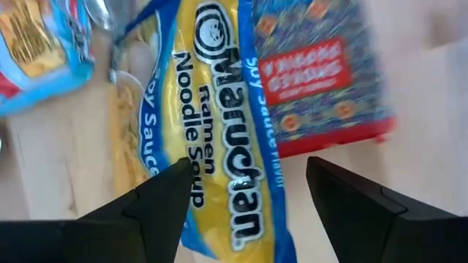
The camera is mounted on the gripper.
Query: In order to align with the packet near x=205, y=123, should the arm translate left or right?
Result: left
Query: Camera frame question: should the TCP go up or down to point at the packet near x=205, y=123?
Result: up
